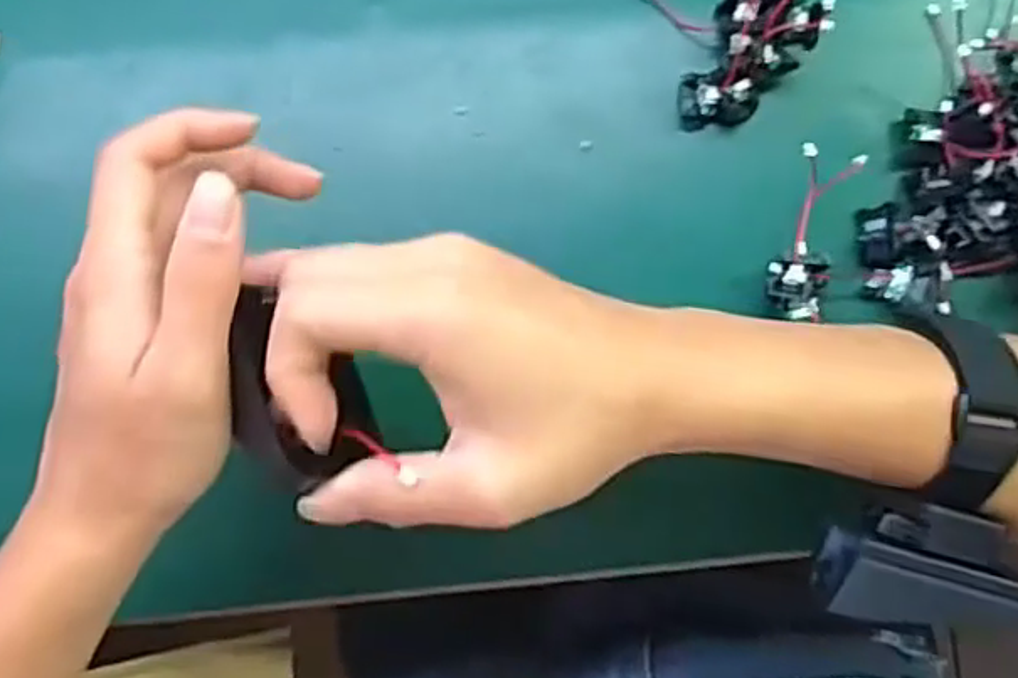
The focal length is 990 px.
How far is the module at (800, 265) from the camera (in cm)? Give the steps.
Opposite edges: (817, 146), (771, 311)
Real span ≈ 7.2 cm
Apparent span = √((817 − 771)² + (311 − 146)²) = 171 px
Depth = focal length × real span ÷ apparent span = 990 × 7.2 ÷ 171 = 41.7 cm
